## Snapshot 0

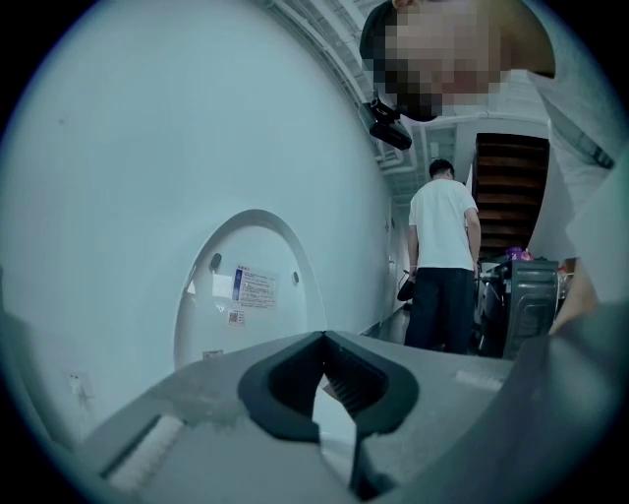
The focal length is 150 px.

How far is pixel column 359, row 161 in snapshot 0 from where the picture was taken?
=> 123cm or so.
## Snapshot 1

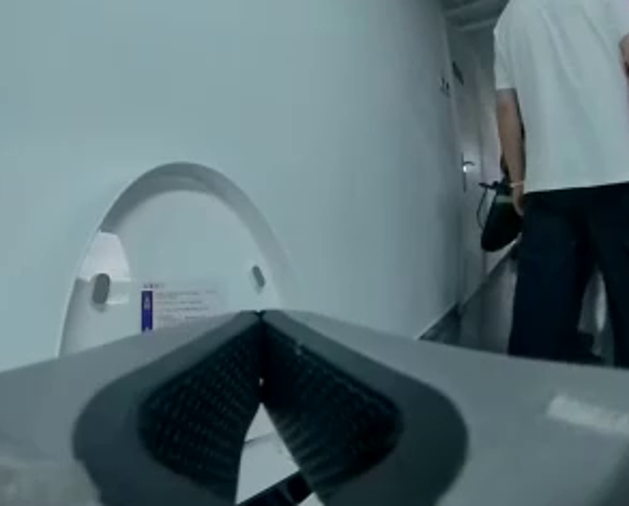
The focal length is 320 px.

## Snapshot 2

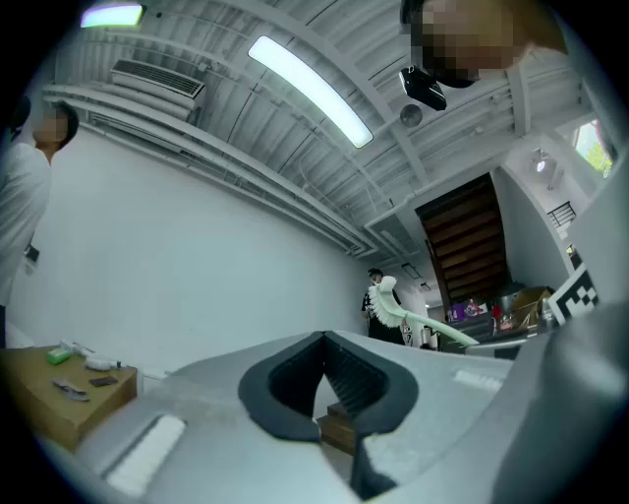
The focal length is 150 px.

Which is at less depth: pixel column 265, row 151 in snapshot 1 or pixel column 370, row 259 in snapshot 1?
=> Pixel column 265, row 151 in snapshot 1, it seems.
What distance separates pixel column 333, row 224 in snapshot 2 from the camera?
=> It's roughly 211cm from the lens.
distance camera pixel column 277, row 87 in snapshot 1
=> Around 67cm.
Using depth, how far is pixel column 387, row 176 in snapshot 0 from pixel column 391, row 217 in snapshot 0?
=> 73cm
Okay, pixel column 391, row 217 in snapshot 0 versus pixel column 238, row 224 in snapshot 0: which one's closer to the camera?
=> I'd say pixel column 238, row 224 in snapshot 0.
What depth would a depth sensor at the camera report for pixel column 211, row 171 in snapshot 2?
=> The camera is 136cm from pixel column 211, row 171 in snapshot 2.
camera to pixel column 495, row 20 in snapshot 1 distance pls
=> That's 233cm.
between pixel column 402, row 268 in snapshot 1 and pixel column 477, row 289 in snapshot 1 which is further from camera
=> Probably pixel column 477, row 289 in snapshot 1.
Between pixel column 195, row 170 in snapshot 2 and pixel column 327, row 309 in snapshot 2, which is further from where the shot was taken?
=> Pixel column 327, row 309 in snapshot 2 is the farther one.
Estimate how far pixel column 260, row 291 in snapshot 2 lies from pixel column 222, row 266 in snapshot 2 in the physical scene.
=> Straight line: 43cm.
